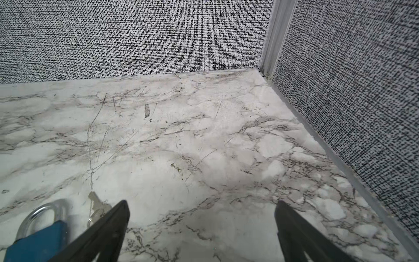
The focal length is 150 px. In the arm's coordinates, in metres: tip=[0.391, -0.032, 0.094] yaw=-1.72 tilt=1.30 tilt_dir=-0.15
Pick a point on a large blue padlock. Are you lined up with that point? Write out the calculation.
Large blue padlock: at (36, 236)
Where the gripper would land if lowered vertically: (202, 242)
Error right in the picture ≈ -0.159 m
Error up in the picture ≈ 0.003 m
Picture right, in the arm's axes = (cos(yaw), sin(yaw)) = (cos(-1.72), sin(-1.72)) = (-0.149, -0.989)
Picture up, in the arm's axes = (-sin(yaw), cos(yaw)) = (0.989, -0.149)
Move = error right × picture right + error up × picture up = -0.159 × (-0.149, -0.989) + 0.003 × (0.989, -0.149) = (0.027, 0.157) m
New position = tip + move = (0.391, -0.032) + (0.027, 0.157) = (0.418, 0.125) m
Length of the move = √(0.027² + 0.157²) = 0.159 m
Lined up (within 0.02 m)? 0.159 ≥ 0.02, so no
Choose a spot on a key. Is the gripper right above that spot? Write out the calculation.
Key: at (97, 207)
Where the gripper would land if lowered vertically: (202, 242)
Error right in the picture ≈ -0.123 m
Error up in the picture ≈ 0.033 m
Picture right, in the arm's axes = (cos(yaw), sin(yaw)) = (cos(-1.72), sin(-1.72)) = (-0.149, -0.989)
Picture up, in the arm's axes = (-sin(yaw), cos(yaw)) = (0.989, -0.149)
Move = error right × picture right + error up × picture up = -0.123 × (-0.149, -0.989) + 0.033 × (0.989, -0.149) = (0.051, 0.117) m
New position = tip + move = (0.391, -0.032) + (0.051, 0.117) = (0.442, 0.085) m
Length of the move = √(0.051² + 0.117²) = 0.128 m
Lined up (within 0.02 m)? 0.128 ≥ 0.02, so no
